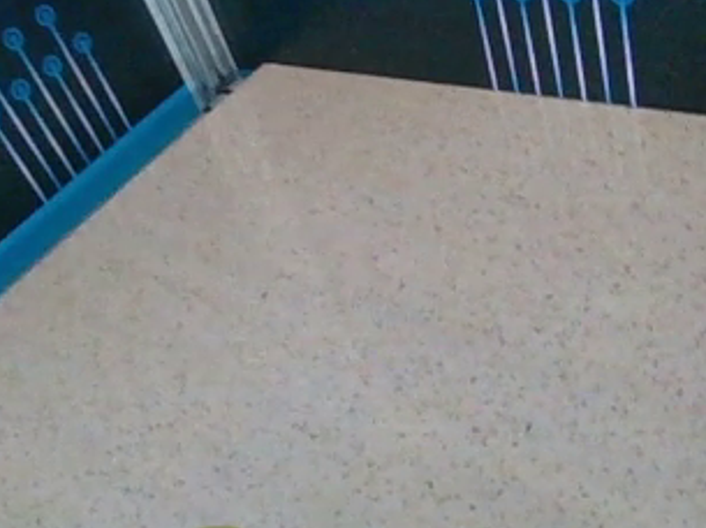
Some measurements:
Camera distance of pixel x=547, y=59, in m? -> 0.658 meters.
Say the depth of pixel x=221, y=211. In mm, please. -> 694 millimeters.
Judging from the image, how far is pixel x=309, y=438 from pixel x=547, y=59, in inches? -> 13.1 inches.
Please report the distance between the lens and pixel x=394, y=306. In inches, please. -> 22.0 inches.
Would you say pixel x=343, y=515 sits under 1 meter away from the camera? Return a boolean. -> True
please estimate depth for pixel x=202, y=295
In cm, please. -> 62.4 centimeters.
